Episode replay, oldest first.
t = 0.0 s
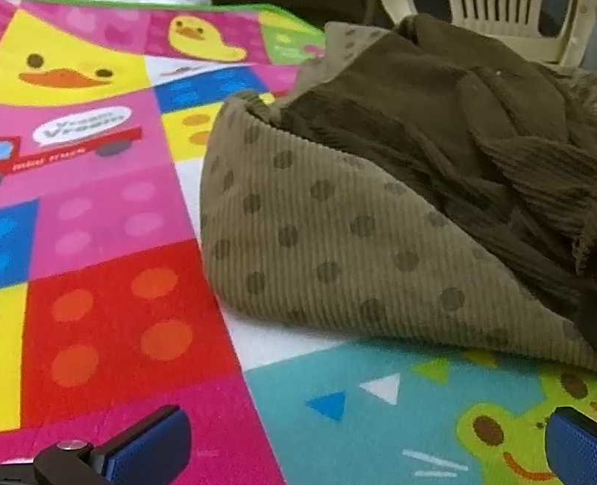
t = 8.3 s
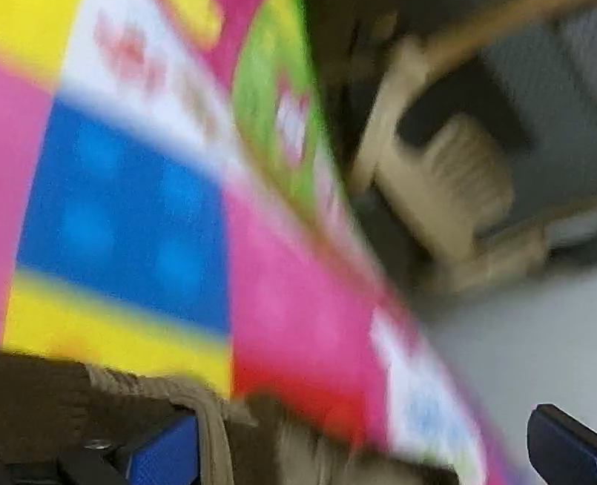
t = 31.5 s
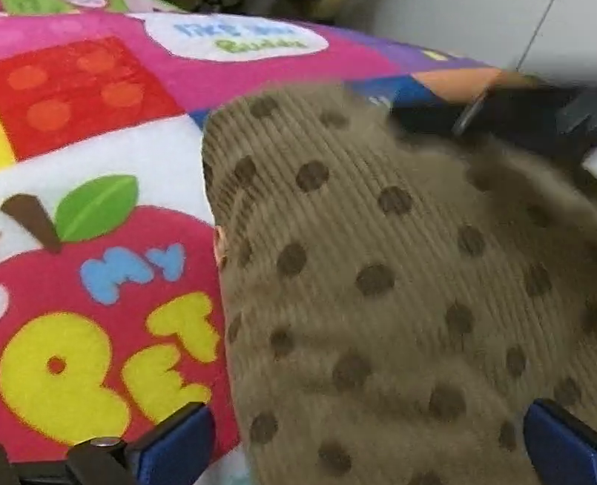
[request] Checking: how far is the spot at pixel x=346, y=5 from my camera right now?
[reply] 116.2 centimeters.
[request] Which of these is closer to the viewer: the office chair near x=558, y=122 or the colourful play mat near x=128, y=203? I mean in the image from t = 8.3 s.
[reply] The colourful play mat is nearer the lens.
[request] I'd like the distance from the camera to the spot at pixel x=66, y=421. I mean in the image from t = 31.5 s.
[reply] Roughly 15.6 centimeters from the viewpoint.
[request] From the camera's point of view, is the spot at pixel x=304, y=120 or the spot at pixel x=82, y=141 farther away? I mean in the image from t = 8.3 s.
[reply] The spot at pixel x=304, y=120, I'd say.
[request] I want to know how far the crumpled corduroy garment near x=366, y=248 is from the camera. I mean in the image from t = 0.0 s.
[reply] Around 22.2 centimeters.
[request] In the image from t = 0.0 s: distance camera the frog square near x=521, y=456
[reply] It's roughly 17.2 centimeters from the lens.
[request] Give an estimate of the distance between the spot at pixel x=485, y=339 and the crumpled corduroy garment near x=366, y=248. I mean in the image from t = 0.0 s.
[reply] ~6.0 centimeters
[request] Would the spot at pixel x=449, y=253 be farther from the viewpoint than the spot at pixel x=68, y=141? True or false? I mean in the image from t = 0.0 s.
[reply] false
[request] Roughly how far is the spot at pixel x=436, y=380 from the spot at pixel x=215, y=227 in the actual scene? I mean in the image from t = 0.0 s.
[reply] Around 11.7 centimeters, point to point.
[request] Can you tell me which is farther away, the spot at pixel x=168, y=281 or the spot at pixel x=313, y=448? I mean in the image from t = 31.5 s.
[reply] The spot at pixel x=168, y=281 is farther.
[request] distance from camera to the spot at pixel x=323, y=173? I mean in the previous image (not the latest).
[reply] About 68.9 centimeters.
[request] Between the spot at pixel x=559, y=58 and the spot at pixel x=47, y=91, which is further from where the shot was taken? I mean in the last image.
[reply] the spot at pixel x=559, y=58
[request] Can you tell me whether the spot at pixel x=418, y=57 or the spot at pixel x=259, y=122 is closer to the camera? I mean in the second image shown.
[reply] The spot at pixel x=259, y=122 is the nearer one.
